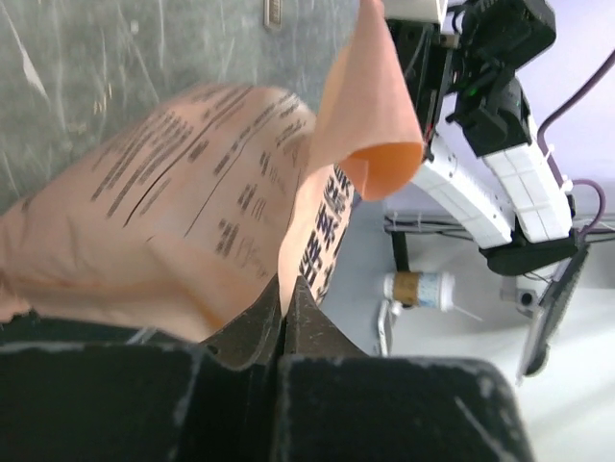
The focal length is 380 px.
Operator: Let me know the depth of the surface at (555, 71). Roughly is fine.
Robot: Approximately 66 cm
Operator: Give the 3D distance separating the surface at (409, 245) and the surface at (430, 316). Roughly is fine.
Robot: Approximately 23 cm
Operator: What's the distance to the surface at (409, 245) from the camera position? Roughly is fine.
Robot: Approximately 98 cm
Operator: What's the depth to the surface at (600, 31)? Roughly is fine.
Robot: Approximately 61 cm
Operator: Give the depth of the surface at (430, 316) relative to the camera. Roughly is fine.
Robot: Approximately 106 cm
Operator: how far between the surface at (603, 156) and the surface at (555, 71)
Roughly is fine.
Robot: Approximately 21 cm
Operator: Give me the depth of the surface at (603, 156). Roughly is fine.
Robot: Approximately 73 cm
